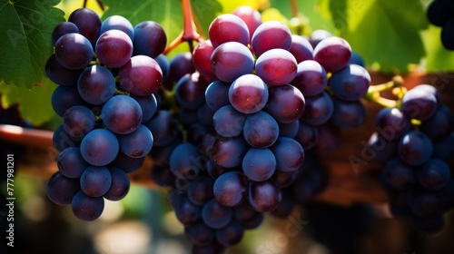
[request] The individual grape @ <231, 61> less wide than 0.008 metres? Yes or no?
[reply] No.
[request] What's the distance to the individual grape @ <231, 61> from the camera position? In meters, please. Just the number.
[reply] 0.343
